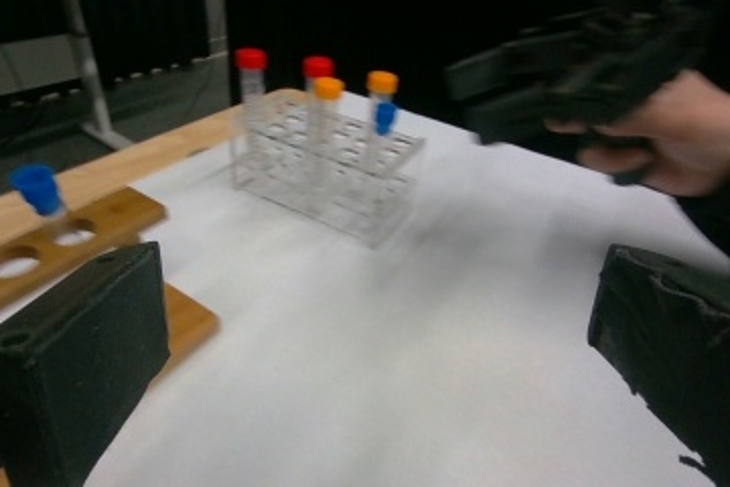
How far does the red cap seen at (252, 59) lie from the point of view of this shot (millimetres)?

about 347mm

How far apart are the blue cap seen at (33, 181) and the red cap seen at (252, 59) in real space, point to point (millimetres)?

about 204mm

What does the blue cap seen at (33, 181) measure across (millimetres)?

about 16mm

